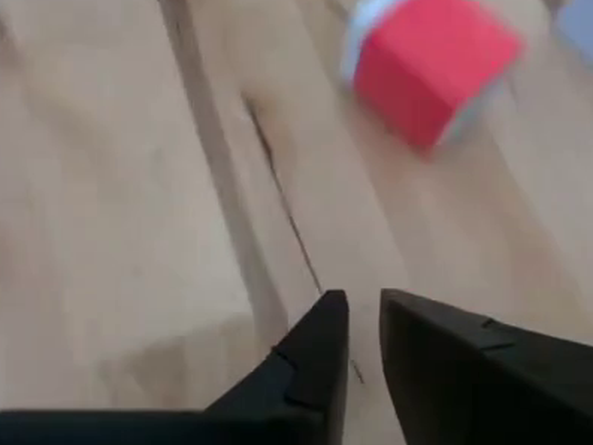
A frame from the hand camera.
<question>Could you estimate how far the point at (114, 353) is from the camera, in cm?</question>
<answer>12.4</answer>
<question>Can you measure the point at (401, 96) to the point at (91, 196), in cm?</question>
<answer>9.1</answer>
<question>the point at (144, 297) further from lens than the point at (230, 105)</question>
<answer>no</answer>
<question>Range to the point at (401, 96), in cm?</question>
<answer>13.5</answer>
<question>Along the viewing direction, how far away is the point at (70, 399), in cm?</question>
<answer>11.9</answer>
<question>So how far away from us is the point at (91, 196) in this picture, in cm?</question>
<answer>13.7</answer>
<question>Please tell me the depth of the point at (24, 196) as seen from the camera. Answer in cm.</question>
<answer>13.6</answer>
<question>Roughly how far is the point at (24, 196) from the point at (230, 105) in the actual scene, in cm?</question>
<answer>6.4</answer>
